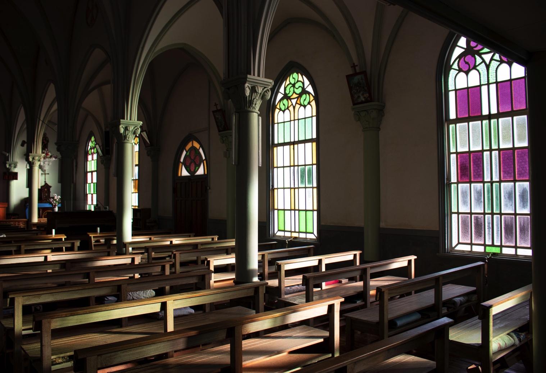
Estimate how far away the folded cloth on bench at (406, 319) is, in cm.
426.2
